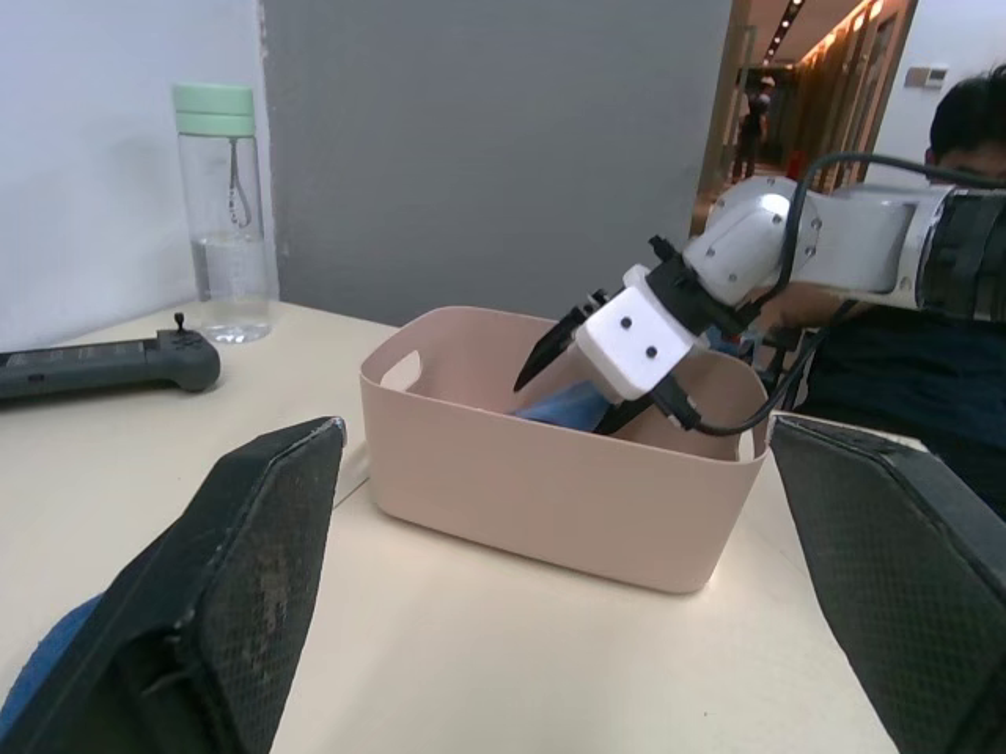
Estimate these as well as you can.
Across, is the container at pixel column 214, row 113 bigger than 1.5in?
yes
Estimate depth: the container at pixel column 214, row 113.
55.3cm
